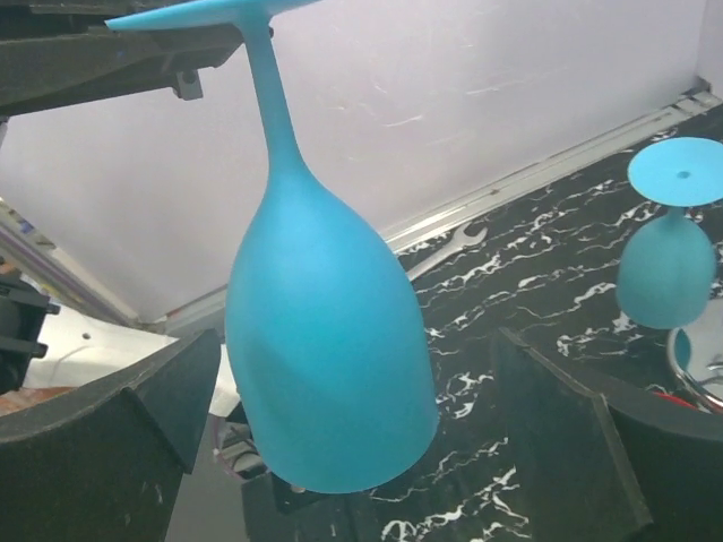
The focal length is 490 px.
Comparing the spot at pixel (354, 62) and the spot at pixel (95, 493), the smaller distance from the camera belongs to the spot at pixel (95, 493).
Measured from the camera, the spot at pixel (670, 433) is 6.5 centimetres away.
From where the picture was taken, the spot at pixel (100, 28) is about 16.0 centimetres away.
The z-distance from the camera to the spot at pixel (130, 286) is 80.1 centimetres.
